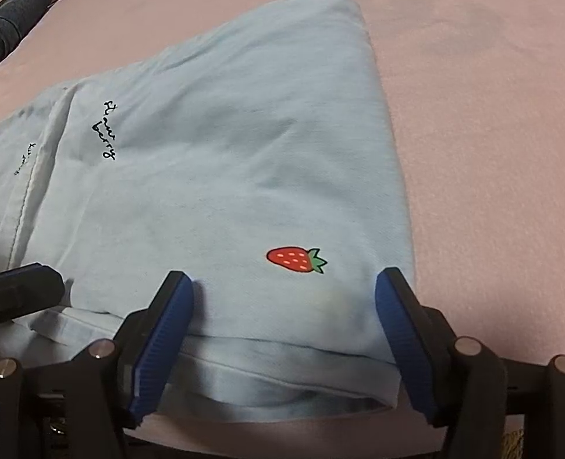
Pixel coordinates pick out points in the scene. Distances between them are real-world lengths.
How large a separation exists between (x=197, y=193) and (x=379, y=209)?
0.253 ft

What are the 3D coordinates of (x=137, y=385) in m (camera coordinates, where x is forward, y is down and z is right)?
(0.073, 0.037, -0.033)

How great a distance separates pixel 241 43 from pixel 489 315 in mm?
158

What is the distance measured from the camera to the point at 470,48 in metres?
0.16

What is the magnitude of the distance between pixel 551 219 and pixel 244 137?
0.13 m

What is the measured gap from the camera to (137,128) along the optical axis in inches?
6.70

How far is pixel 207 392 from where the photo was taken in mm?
116

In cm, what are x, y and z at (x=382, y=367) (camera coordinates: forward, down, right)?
(10.5, 4.5, 3.1)

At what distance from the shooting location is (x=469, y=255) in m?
0.11

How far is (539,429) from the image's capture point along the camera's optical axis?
0.05 metres

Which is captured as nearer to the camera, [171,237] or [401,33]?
[171,237]

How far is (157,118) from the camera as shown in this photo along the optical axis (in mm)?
165

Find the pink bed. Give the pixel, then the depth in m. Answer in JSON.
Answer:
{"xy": [548, 97], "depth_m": 0.133}

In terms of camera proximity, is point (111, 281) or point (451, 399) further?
point (111, 281)

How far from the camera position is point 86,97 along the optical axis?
0.626ft

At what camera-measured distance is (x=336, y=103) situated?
0.463 feet

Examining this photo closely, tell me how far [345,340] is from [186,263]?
2.61 inches

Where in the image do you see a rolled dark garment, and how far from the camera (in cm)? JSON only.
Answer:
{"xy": [2, 30], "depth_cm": 42.6}

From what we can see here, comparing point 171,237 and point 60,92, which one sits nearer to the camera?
point 171,237
